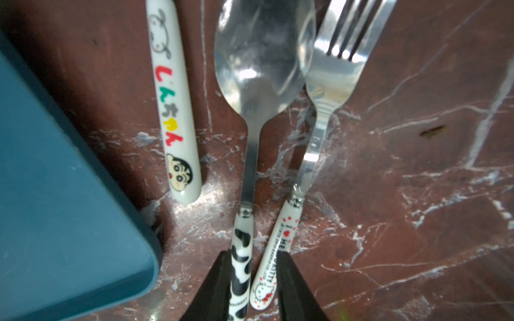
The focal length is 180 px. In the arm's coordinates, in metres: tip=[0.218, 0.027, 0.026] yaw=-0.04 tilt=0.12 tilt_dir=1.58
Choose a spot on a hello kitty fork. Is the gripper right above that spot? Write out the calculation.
Hello kitty fork: pixel (330, 83)
Where the gripper would land: (254, 247)
Gap right in the image ≈ 0.033 m
Gap up in the image ≈ 0.082 m
Image right, in the arm's axes = (cos(yaw), sin(yaw)) = (cos(-0.04), sin(-0.04)) = (0.999, -0.040)
Image up, in the arm's axes = (-sin(yaw), cos(yaw)) = (0.040, 0.999)
Move = gap right × image right + gap up × image up = 0.033 × (0.999, -0.040) + 0.082 × (0.040, 0.999) = (0.036, 0.081) m
Goal = tip + move = (0.218, 0.027) + (0.036, 0.081) = (0.254, 0.108) m
Distance to move = √(0.036² + 0.081²) = 0.089 m
Lined up (within 0.02 m)? 0.089 ≥ 0.02, so no
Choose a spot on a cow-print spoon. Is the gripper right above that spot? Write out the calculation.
Cow-print spoon: pixel (258, 69)
Where the gripper would land: (254, 247)
Gap right in the image ≈ 0.002 m
Gap up in the image ≈ 0.087 m
Image right, in the arm's axes = (cos(yaw), sin(yaw)) = (cos(-0.04), sin(-0.04)) = (0.999, -0.040)
Image up, in the arm's axes = (-sin(yaw), cos(yaw)) = (0.040, 0.999)
Move = gap right × image right + gap up × image up = 0.002 × (0.999, -0.040) + 0.087 × (0.040, 0.999) = (0.005, 0.087) m
Goal = tip + move = (0.218, 0.027) + (0.005, 0.087) = (0.223, 0.114) m
Distance to move = √(0.005² + 0.087²) = 0.087 m
Lined up (within 0.02 m)? 0.087 ≥ 0.02, so no
